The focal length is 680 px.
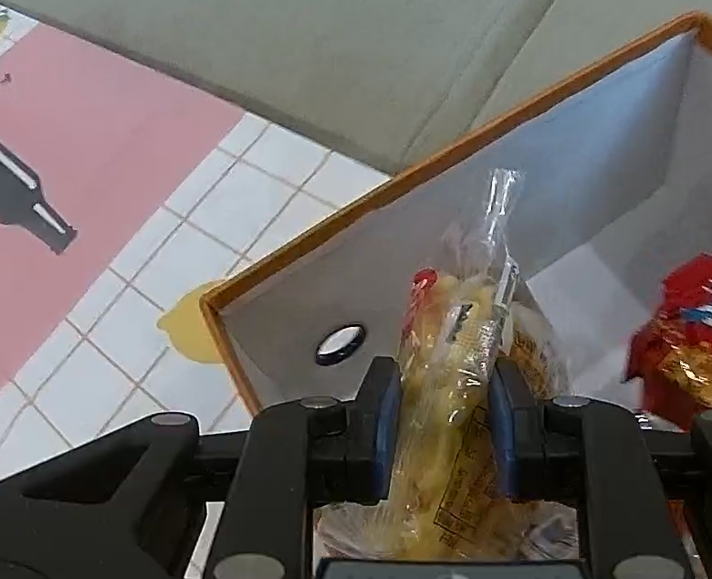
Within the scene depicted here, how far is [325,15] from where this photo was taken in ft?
1.426

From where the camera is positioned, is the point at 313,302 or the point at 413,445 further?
the point at 313,302

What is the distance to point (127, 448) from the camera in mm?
93

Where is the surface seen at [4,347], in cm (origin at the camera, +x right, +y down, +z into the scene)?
(-20.6, 3.8, 35.9)

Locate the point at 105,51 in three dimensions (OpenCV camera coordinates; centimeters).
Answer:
(-19.9, -17.6, 47.9)

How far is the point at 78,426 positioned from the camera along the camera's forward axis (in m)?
0.323

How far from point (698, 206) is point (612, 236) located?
44 mm

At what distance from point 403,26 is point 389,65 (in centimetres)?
3.6

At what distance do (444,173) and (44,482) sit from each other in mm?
162

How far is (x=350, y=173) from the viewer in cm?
36.4

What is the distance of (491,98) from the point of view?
1.213ft

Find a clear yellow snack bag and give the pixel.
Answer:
(457, 333)

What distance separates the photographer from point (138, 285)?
35.9cm

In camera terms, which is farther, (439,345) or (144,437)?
(439,345)

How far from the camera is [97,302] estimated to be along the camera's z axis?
35.9 centimetres

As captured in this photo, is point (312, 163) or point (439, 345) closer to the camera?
point (439, 345)

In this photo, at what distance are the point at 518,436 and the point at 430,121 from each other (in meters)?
0.294

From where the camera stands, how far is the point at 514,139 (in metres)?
0.220
